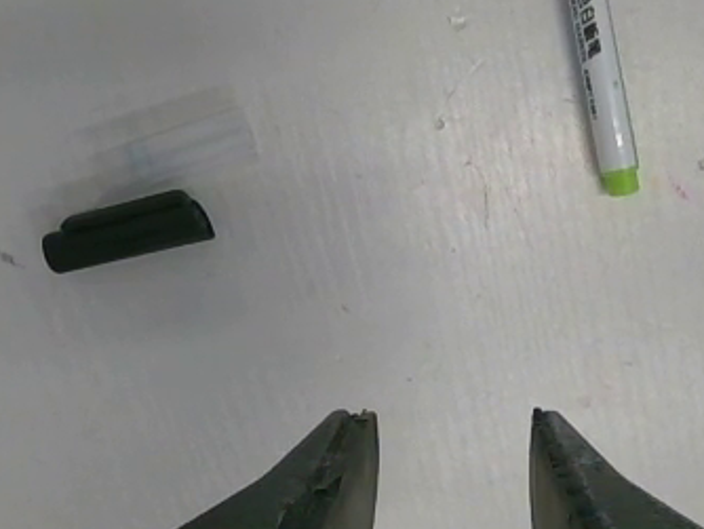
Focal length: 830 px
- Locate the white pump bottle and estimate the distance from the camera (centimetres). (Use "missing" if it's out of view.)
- missing
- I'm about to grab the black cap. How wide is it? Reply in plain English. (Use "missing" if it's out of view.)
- The black cap: about 1.4 cm.
